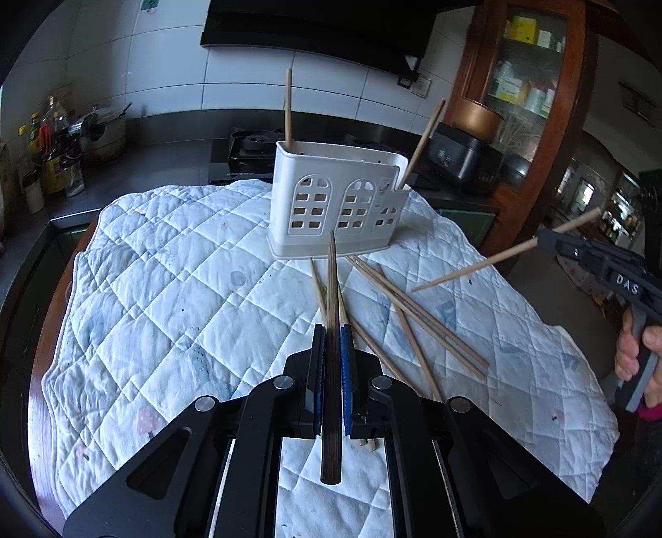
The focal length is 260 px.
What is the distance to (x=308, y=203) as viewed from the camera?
11.52 inches

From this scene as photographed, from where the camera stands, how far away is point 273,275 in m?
0.31

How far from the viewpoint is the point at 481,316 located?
330 mm

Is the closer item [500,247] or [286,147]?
[286,147]

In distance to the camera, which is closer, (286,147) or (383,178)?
(286,147)

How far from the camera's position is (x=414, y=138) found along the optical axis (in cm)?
114.2

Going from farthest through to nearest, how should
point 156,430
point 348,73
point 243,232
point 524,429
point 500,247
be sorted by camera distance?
point 500,247, point 348,73, point 243,232, point 524,429, point 156,430

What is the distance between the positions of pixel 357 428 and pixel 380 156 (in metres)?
0.36

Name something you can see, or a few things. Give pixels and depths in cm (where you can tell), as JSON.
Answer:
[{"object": "quilted cloth", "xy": [166, 290], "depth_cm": 25.0}, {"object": "wooden cabinet", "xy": [526, 83]}, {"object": "dark chopstick", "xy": [331, 282]}, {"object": "white slotted utensil holder", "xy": [339, 199], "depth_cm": 30.2}]

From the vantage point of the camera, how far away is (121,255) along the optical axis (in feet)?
0.86

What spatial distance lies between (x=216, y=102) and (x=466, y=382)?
1.08 meters

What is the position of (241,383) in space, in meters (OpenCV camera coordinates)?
(-0.081, 0.102, 0.197)

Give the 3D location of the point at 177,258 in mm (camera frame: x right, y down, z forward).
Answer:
(-206, -12, 291)

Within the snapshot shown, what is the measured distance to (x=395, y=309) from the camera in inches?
12.14

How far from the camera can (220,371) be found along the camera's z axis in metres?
0.20

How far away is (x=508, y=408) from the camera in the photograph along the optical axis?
21.6 centimetres

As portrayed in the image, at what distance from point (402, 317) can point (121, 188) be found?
2.194 feet

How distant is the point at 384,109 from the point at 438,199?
57.7 centimetres
